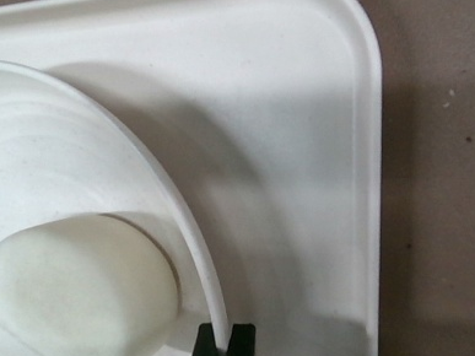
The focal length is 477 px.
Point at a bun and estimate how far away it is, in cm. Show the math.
Pixel: (79, 292)
Endpoints: (15, 234), (159, 345)
Apparent span = sqrt((159 - 15)**2 + (345 - 234)**2) = 182 px
Actual span ~ 6.1 cm
Depth = focal length * actual span / apparent span = 477 * 6.1 / 182 = 16.0 cm
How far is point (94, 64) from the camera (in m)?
0.174
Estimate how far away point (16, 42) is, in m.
0.189
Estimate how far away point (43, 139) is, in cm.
18.4
